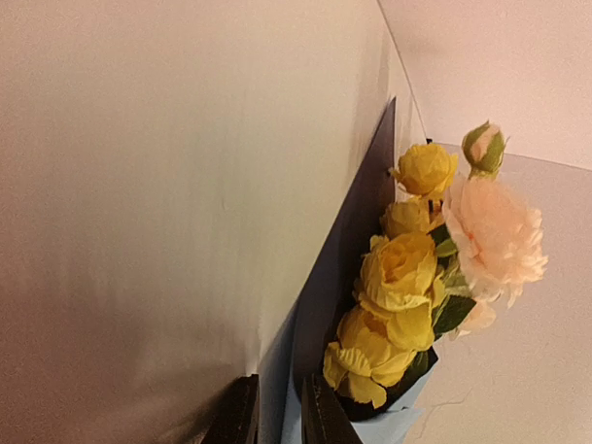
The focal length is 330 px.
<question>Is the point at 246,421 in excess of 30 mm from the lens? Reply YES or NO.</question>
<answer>YES</answer>
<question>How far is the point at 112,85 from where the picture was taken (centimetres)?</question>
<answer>4.3</answer>
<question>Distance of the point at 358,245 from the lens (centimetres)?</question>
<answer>17.2</answer>
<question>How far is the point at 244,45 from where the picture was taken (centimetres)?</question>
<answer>6.9</answer>
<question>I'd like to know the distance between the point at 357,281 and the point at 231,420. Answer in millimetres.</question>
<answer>107</answer>
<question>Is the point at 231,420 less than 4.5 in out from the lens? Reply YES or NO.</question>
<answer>YES</answer>
